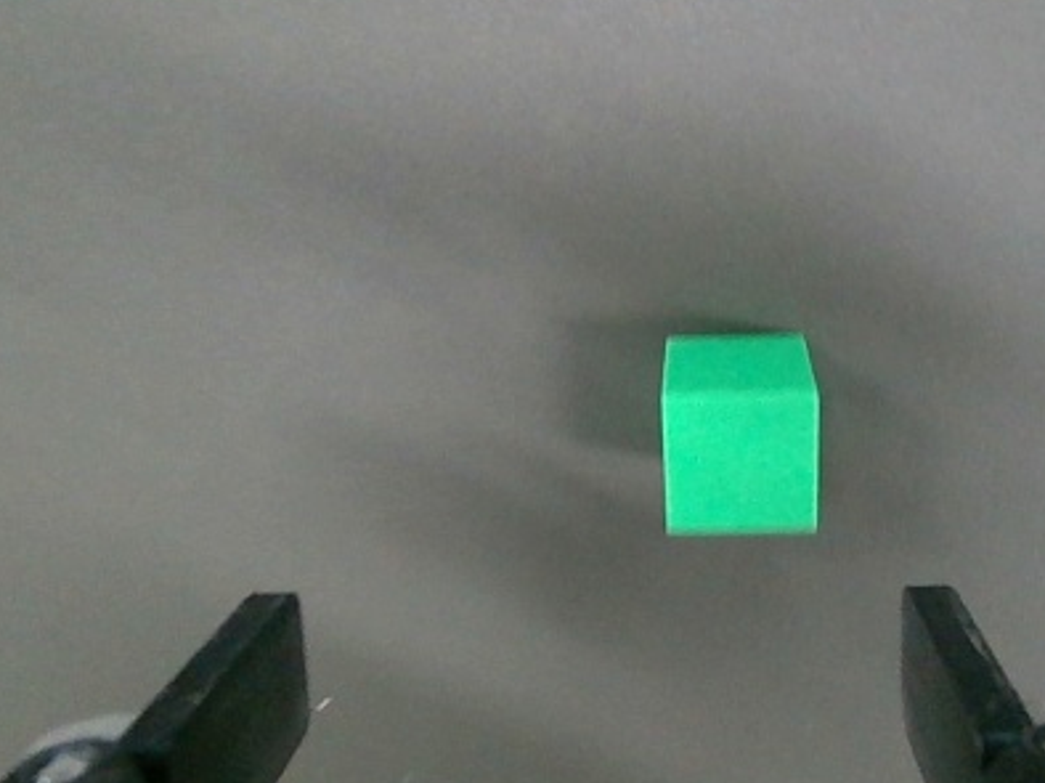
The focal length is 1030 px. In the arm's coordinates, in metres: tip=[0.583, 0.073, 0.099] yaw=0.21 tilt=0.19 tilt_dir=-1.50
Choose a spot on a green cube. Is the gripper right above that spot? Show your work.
Green cube: at (743, 423)
Going straight down, the gripper lands at: (641, 403)
Error right in the image ≈ 0.025 m
Error up in the image ≈ 0.009 m
Image right, in the arm's axes = (cos(yaw), sin(yaw)) = (cos(0.21), sin(0.21)) = (0.978, 0.208)
Image up, in the arm's axes = (-sin(yaw), cos(yaw)) = (-0.208, 0.978)
Move = error right × image right + error up × image up = 0.025 × (0.978, 0.208) + 0.009 × (-0.208, 0.978) = (0.023, 0.014) m
Goal = tip + move = (0.583, 0.073) + (0.023, 0.014) = (0.606, 0.087) m
Distance to move = √(0.023² + 0.014²) = 0.027 m
Lined up (within 0.02 m)? 0.027 ≥ 0.02, so no
